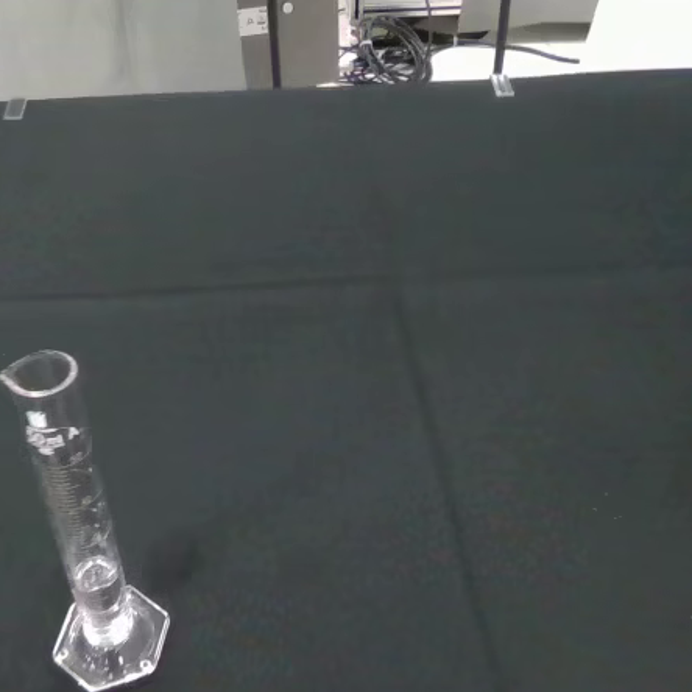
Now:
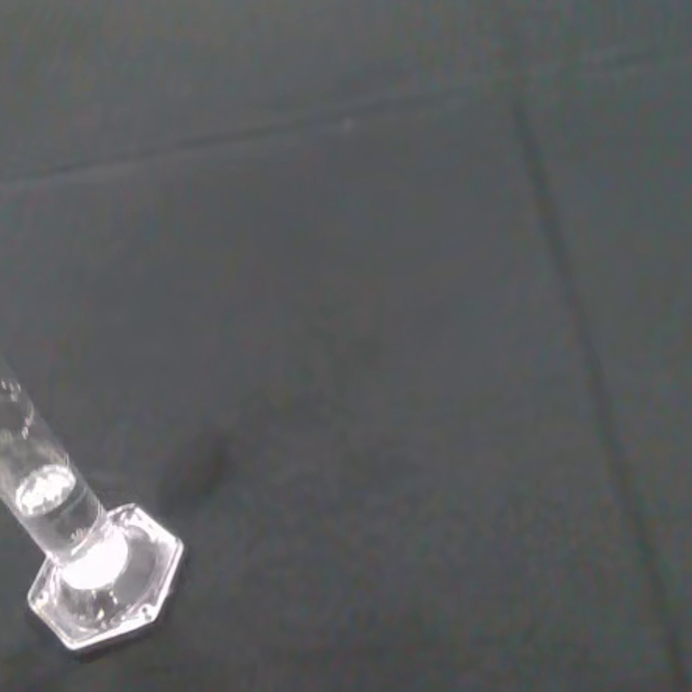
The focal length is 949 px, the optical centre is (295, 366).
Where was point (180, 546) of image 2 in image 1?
[167, 618]
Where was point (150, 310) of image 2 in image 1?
[120, 430]
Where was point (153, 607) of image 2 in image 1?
[151, 663]
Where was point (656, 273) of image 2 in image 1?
[489, 442]
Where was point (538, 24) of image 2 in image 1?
[404, 235]
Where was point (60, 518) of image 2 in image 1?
[108, 595]
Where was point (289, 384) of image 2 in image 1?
[238, 499]
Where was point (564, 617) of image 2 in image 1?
[436, 676]
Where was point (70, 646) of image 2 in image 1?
[89, 690]
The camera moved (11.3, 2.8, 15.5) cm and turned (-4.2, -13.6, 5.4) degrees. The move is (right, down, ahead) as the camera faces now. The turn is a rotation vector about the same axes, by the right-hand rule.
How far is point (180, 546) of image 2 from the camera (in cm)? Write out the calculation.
In image 1: (167, 618)
Lens distortion: small
With the camera's turn undone = (167, 618) rotated by (4.2, 13.6, -5.4) degrees = (414, 545)
Disparity in x = 414 − 180 = 234 px
Pixels from centre = 414 − 295 = 119 px
Depth = (focal length × move right − pixels from centre × move ahead) / disparity = (949 × 11.3 − 119 × 15.5) / 234 = (10723.7 − 1844.5) / 234 = 8879.2 / 234 = 37.9 cm
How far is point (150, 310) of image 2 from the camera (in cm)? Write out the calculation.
In image 1: (120, 430)
Lens distortion: small
With the camera's turn undone = (120, 430) rotated by (4.2, 13.6, -5.4) degrees = (351, 365)
Disparity in x = 351 − 150 = 201 px
Pixels from centre = 351 − 295 = 56 px
Depth = (focal length × move right − pixels from centre × move ahead) / disparity = (949 × 11.3 − 56 × 15.5) / 201 = (10723.7 − 868) / 201 = 9855.7 / 201 = 49.0 cm
